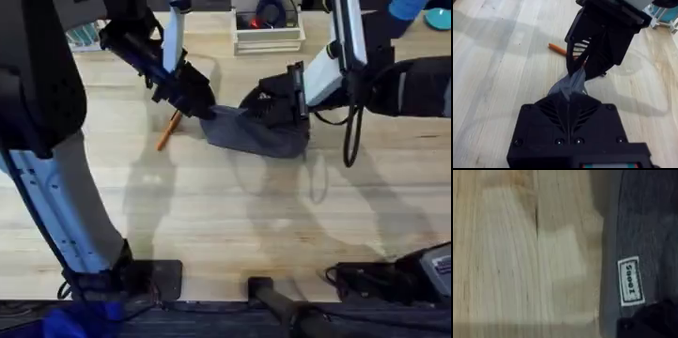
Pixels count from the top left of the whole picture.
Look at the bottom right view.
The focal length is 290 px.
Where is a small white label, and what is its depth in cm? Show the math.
Location: (629, 281)
Edge pixels: (626, 257), (633, 305)
Size in pixels = sqrt((633 - 626)^2 + (305 - 257)^2) = 49 px
Physical size ≈ 3.9 cm
Distance from the camera = focal length * physical size / size in pixels = 290 * 3.9 / 49 = 23.1 cm
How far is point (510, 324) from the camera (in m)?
0.237
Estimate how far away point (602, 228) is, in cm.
28.0
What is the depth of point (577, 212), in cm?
27.7
